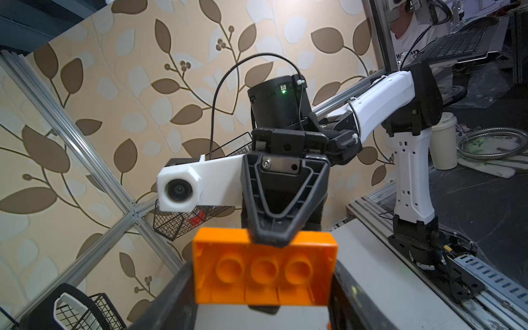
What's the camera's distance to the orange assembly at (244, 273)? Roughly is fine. 3 inches or so.
